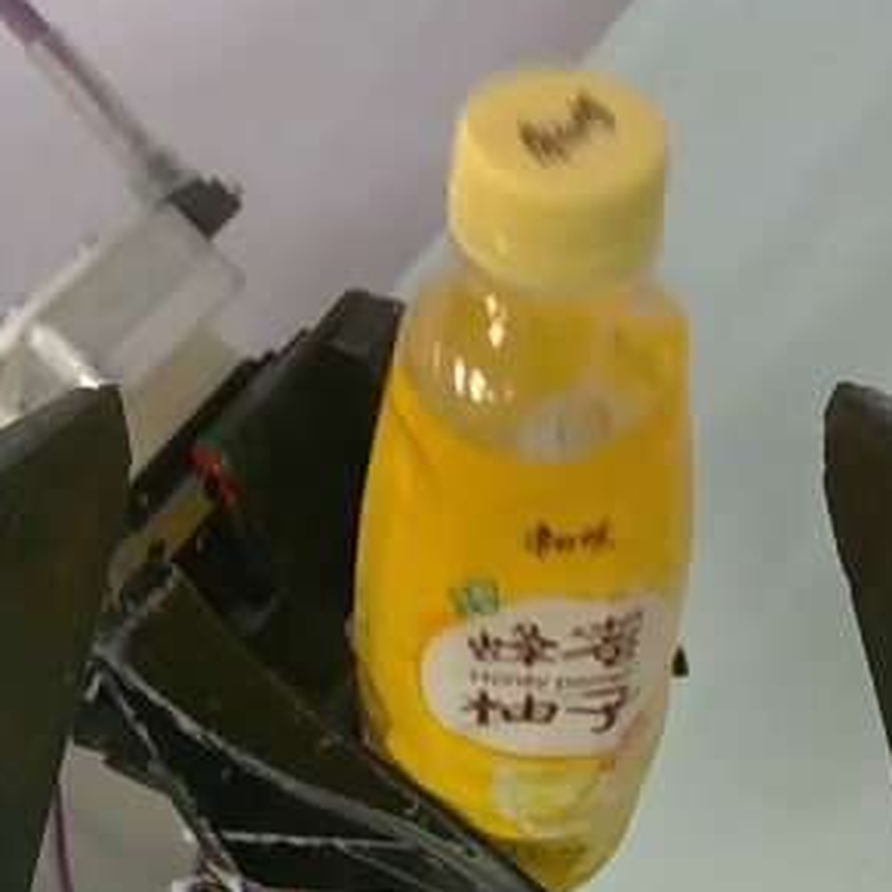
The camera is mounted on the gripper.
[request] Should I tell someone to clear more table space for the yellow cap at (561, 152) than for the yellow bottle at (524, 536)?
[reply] no
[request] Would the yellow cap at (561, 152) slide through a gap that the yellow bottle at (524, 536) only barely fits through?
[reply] yes
